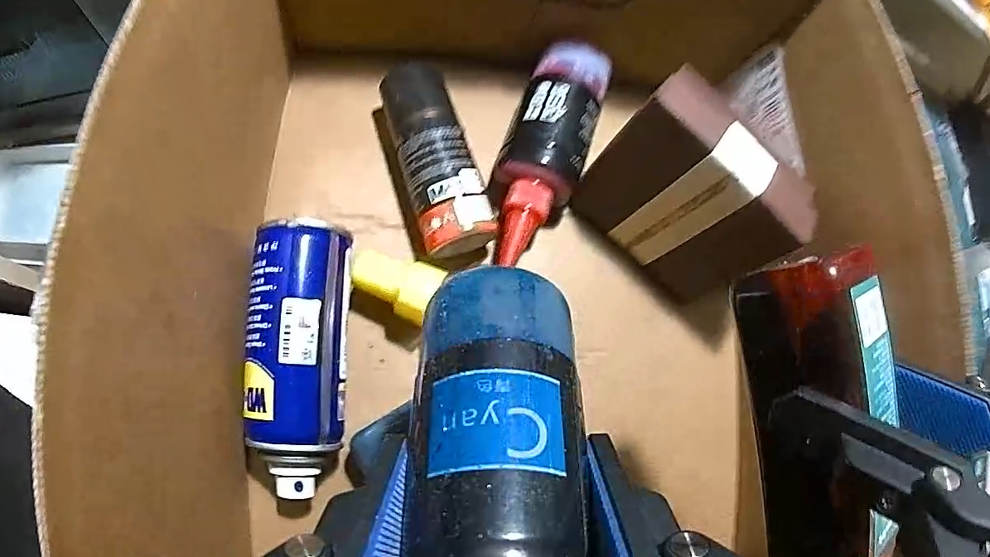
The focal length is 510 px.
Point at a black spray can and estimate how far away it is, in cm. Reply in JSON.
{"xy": [431, 155], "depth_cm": 22.2}
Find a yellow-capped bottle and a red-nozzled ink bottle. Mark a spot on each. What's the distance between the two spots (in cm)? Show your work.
Yellow-capped bottle: pixel (393, 281), depth ≈ 21.3 cm
Red-nozzled ink bottle: pixel (552, 131), depth ≈ 22.8 cm
Offset across the image ≈ 10.0 cm
Depth offset = 22.8 - 21.3 = 1.5 cm
Straight-line distance = sqrt(offset across the image^2 + depth offset^2) = sqrt(10.0^2 + 1.5^2) = 10.1 cm
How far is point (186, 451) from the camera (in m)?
0.147
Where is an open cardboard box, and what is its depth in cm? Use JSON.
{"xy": [171, 95], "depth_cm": 11.7}
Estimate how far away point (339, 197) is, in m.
0.243
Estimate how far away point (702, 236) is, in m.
0.221
